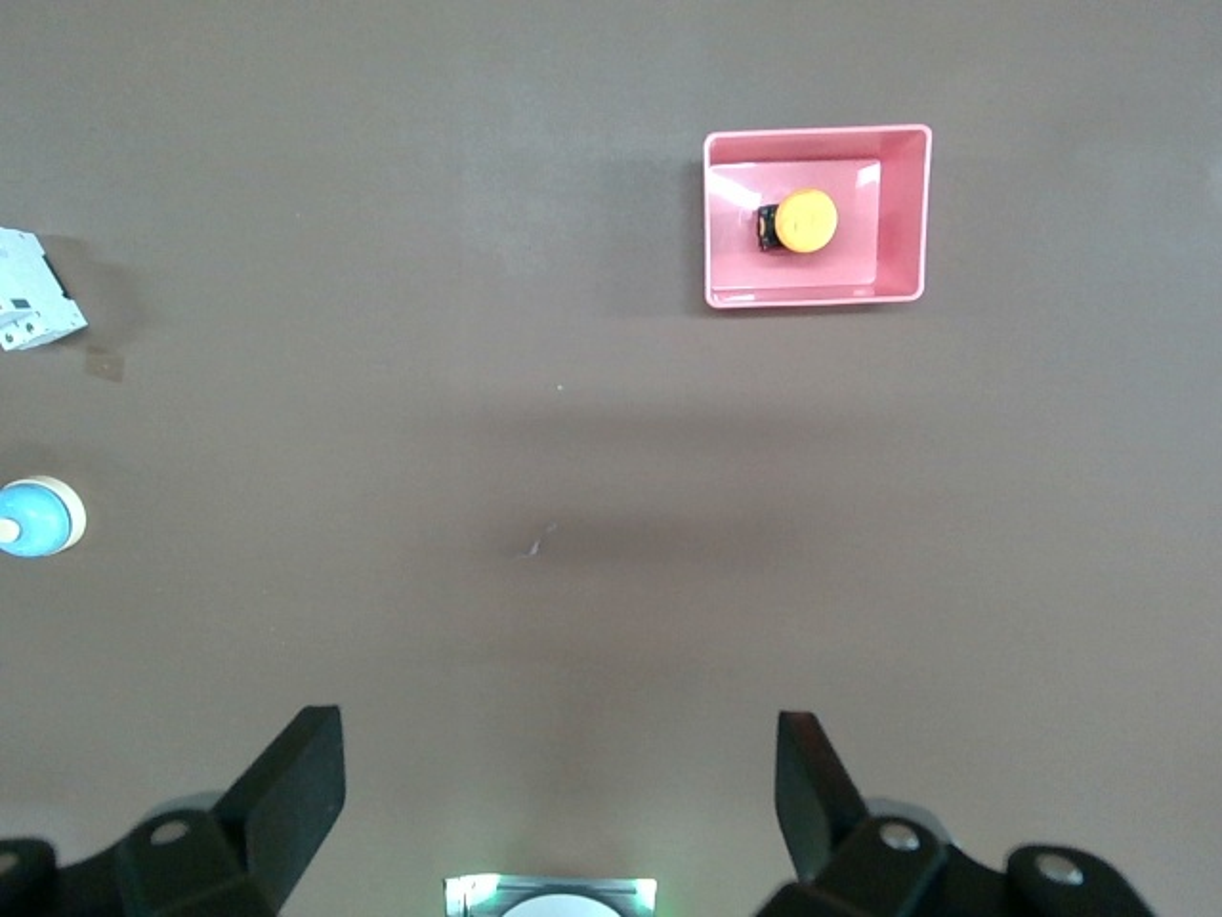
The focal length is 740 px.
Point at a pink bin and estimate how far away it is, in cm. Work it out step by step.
Location: (871, 170)
Opposite edges: (705, 220), (926, 213)
Size in the image = sqrt((926 - 705)**2 + (220 - 213)**2) = 221 px
Actual size ~ 15.0 cm
Depth = focal length * actual size / size in the image = 740 * 15.0 / 221 = 50.2 cm
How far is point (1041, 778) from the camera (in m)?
0.655
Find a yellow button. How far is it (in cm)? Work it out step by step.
Location: (808, 214)
Opposite edges: (806, 190), (806, 253)
Size in the image = 253 - 190 = 63 px
Actual size ~ 3.8 cm
Depth = focal length * actual size / size in the image = 740 * 3.8 / 63 = 44.6 cm
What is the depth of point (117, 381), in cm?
57.0
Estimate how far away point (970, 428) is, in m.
0.578
